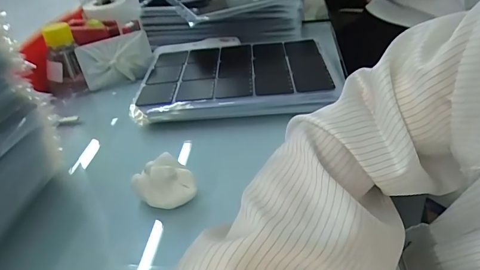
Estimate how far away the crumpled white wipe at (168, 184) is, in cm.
35.5
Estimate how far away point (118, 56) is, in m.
0.591
